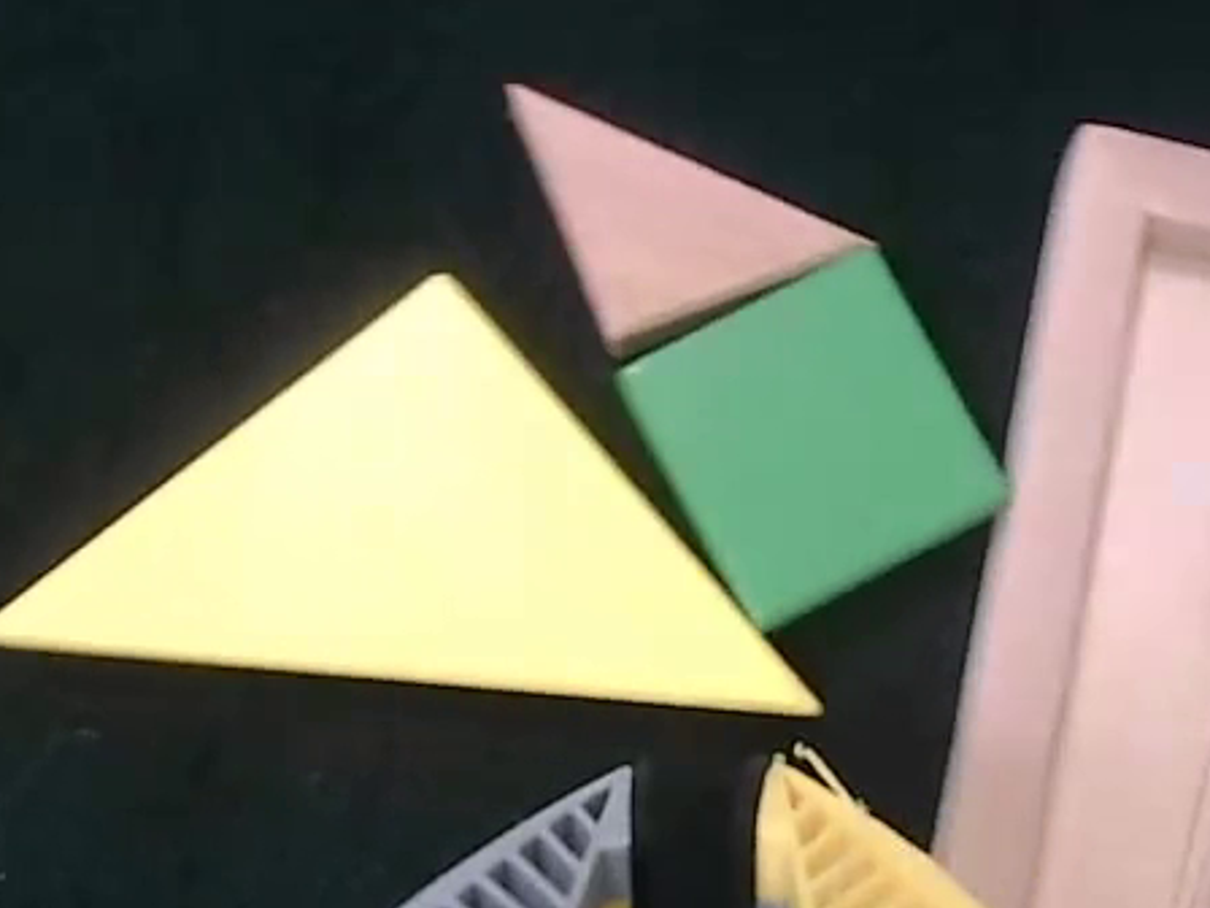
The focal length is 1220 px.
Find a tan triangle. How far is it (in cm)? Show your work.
Position in the image: (660, 220)
Endpoints: (608, 341), (689, 161)
Apparent size = sqrt((689 - 608)^2 + (341 - 161)^2) = 197 px
True size: about 2.8 cm
Depth = focal length * true size / apparent size = 1220 * 2.8 / 197 = 17.3 cm
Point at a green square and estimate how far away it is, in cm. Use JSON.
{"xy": [808, 436], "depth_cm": 15.4}
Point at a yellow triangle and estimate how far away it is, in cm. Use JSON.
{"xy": [392, 528], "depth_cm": 15.6}
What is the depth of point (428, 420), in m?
0.158
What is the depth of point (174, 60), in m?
0.166
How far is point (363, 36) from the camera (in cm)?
16.8
